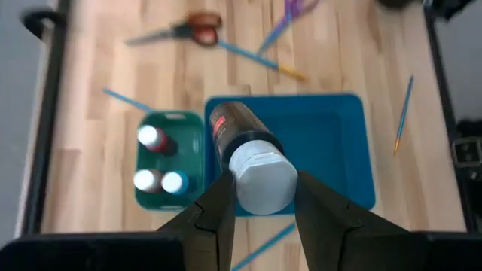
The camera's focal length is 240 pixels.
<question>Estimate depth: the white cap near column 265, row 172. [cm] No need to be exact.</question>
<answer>10 centimeters</answer>
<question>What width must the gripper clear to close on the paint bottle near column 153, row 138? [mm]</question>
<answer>31 millimeters</answer>
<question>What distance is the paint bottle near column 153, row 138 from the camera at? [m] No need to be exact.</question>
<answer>0.34 meters</answer>
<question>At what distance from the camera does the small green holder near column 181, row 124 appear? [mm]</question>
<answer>434 millimeters</answer>
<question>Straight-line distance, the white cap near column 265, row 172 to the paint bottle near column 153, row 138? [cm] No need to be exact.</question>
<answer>28 centimeters</answer>
